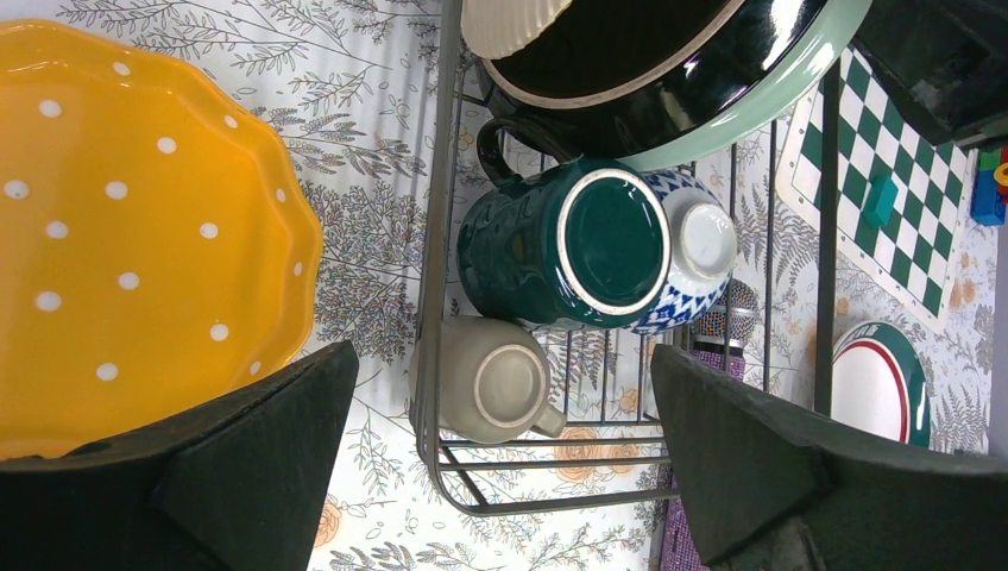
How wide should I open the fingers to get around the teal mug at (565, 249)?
10.7 centimetres.
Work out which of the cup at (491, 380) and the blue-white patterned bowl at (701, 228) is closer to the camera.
The cup.
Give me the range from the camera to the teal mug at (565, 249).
22.6 centimetres.
